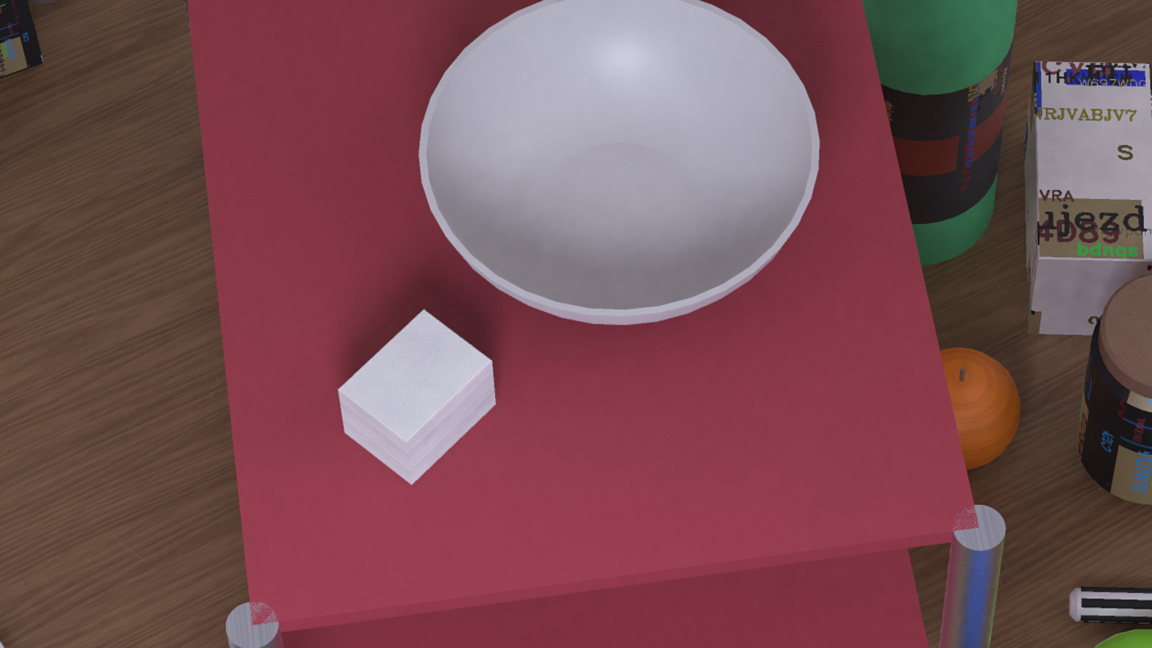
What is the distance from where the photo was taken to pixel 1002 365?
6.377ft

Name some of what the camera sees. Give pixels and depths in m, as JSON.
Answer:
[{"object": "box", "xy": [1085, 190], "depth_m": 1.961}, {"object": "block", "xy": [418, 396], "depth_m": 1.477}]

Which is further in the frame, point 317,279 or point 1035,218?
point 1035,218

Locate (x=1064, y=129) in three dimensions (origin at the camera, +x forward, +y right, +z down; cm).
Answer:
(198.2, 25.3, -10.1)

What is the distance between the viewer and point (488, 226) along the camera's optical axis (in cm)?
154.3

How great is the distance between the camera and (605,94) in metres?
1.580

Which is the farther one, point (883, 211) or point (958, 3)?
point (958, 3)

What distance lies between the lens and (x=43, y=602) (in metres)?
1.933

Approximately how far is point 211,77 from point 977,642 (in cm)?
39.5

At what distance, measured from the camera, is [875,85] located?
1.591 metres

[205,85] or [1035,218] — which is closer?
[205,85]

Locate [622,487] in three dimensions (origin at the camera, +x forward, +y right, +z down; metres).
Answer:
(1.492, 0.018, 0.064)

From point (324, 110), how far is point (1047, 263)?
1.623 ft

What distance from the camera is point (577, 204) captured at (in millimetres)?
1559

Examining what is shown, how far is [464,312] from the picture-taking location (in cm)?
153.7

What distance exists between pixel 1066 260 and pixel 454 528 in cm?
55.5

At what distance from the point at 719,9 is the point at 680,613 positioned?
286 mm

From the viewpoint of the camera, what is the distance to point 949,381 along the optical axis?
1.921m
